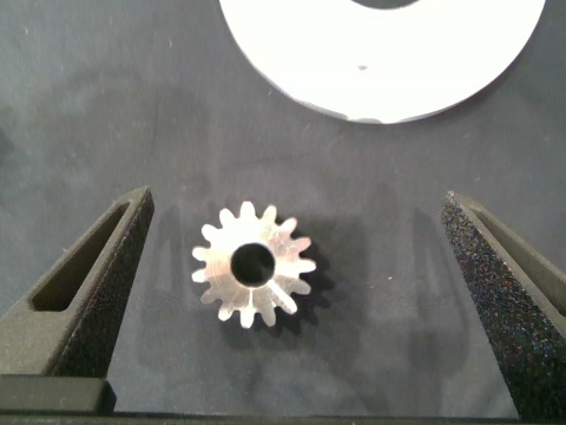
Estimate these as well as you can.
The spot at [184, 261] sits 5.9 in from the camera.
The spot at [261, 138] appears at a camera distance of 6.1 in.
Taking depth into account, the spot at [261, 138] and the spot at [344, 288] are 2.7 in apart.
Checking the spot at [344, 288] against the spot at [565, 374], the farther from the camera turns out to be the spot at [344, 288].
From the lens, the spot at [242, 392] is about 5.8 in away.
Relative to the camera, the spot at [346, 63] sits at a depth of 6.0 in.
